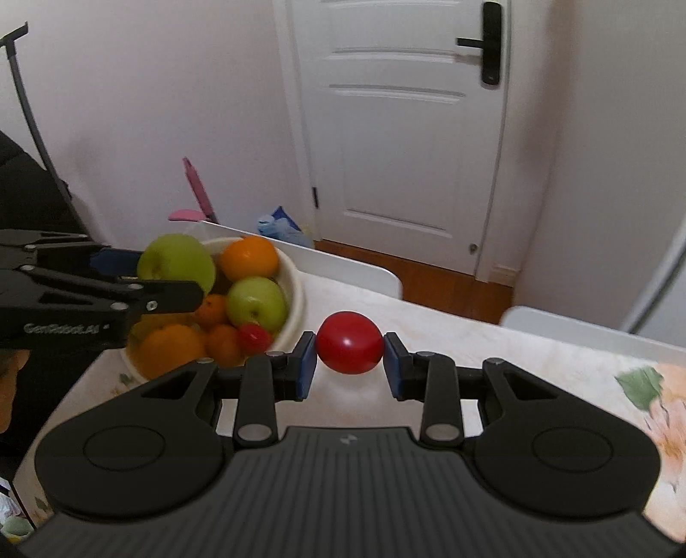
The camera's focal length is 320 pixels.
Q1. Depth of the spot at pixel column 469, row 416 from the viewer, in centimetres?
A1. Around 20.5 centimeters

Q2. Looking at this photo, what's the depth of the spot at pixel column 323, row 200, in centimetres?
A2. Around 145.1 centimeters

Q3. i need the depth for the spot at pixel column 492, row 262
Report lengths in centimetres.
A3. Around 125.4 centimeters

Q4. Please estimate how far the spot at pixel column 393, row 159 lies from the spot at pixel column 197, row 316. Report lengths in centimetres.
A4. Around 104.0 centimeters

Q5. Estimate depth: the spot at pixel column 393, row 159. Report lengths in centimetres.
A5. Around 115.6 centimeters

